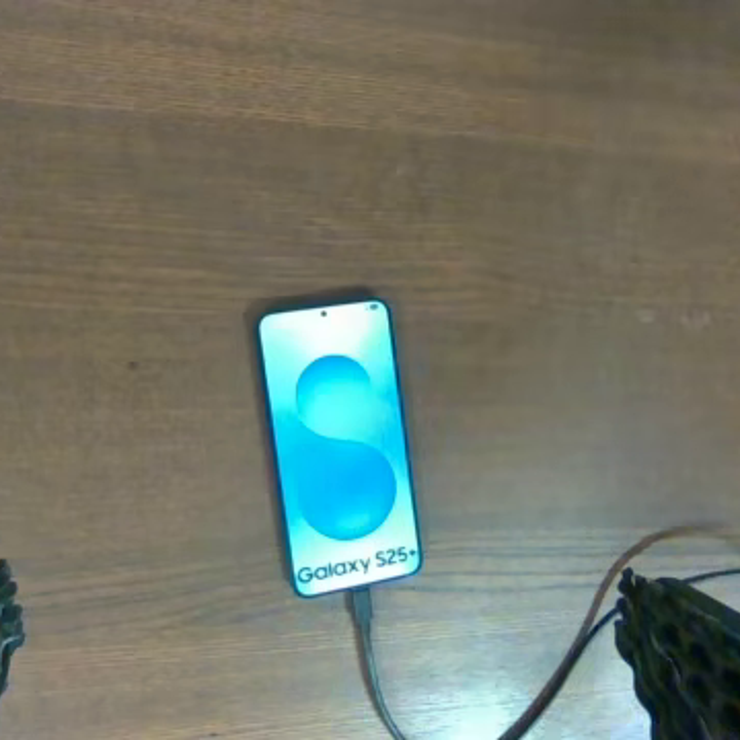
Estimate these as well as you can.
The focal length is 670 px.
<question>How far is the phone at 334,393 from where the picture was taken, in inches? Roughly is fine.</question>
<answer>14 in</answer>
